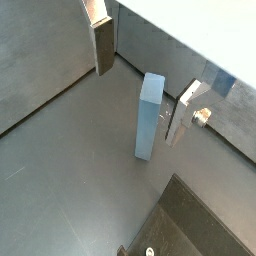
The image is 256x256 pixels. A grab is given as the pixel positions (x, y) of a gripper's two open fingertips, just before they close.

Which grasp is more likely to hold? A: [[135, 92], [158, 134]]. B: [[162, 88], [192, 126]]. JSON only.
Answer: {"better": "A", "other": "slips"}

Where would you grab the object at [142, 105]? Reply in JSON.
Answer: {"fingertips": [[132, 105], [167, 114]]}

